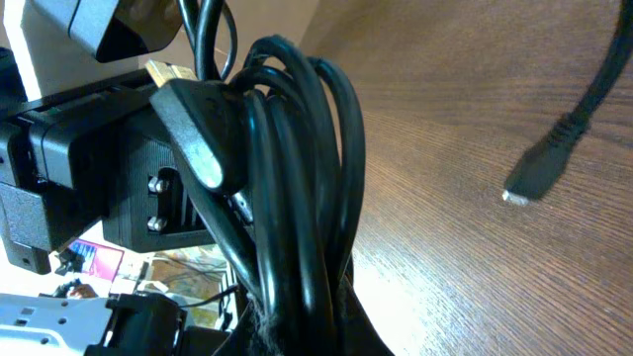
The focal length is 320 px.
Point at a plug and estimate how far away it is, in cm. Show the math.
Pixel: (539, 168)
Edge pixels: (515, 203), (574, 119)
Span in the image = √((574 - 515)² + (203 - 119)²) = 103 px
Real span ≈ 5.5 cm
Distance = focal length × real span / span in the image = 320 × 5.5 / 103 = 17.1 cm
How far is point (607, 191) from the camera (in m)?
0.15
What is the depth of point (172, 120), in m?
0.08
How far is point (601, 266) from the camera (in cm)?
14.4
